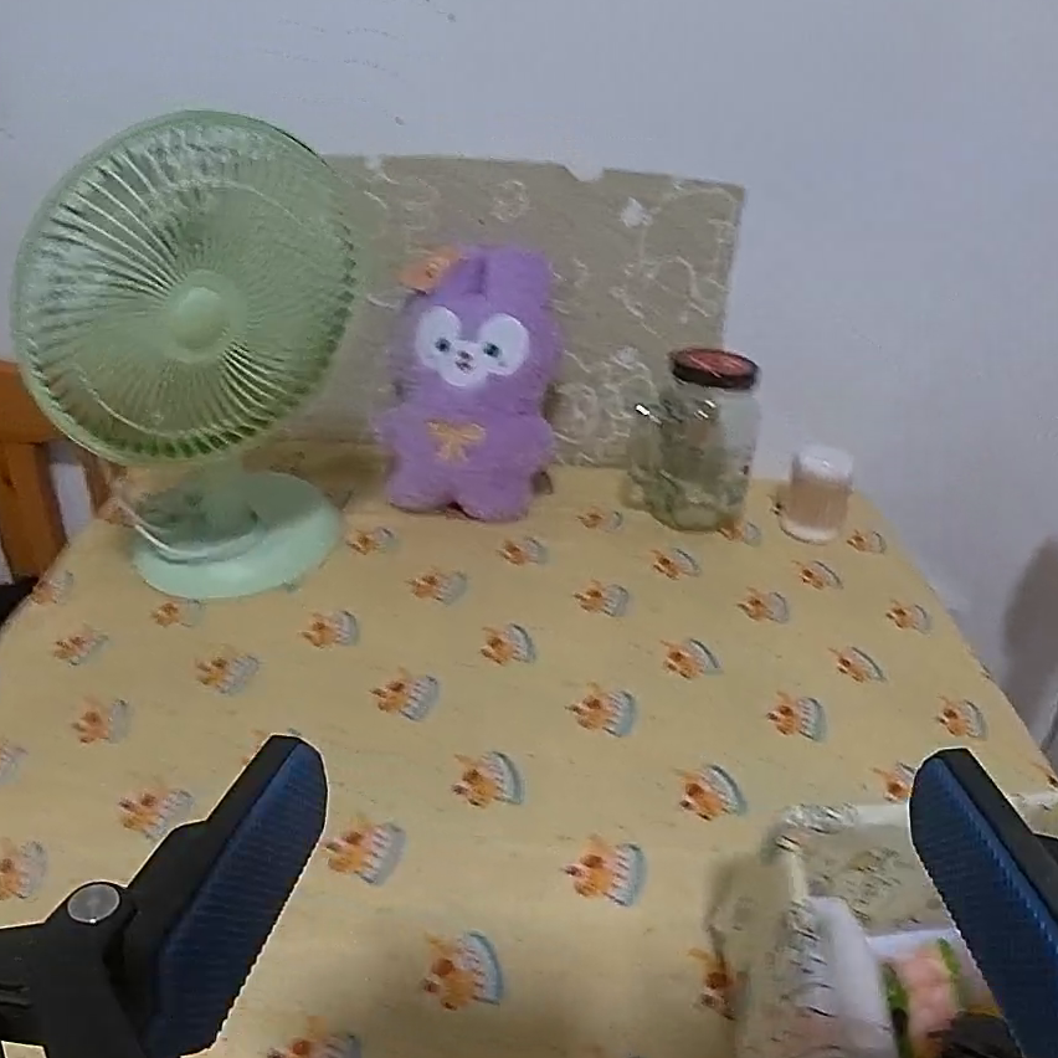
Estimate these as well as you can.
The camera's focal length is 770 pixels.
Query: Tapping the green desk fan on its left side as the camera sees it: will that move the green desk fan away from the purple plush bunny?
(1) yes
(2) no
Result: (2) no
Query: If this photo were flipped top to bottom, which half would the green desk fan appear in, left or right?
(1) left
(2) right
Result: (1) left
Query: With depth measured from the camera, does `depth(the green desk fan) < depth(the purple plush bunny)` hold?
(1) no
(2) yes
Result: (2) yes
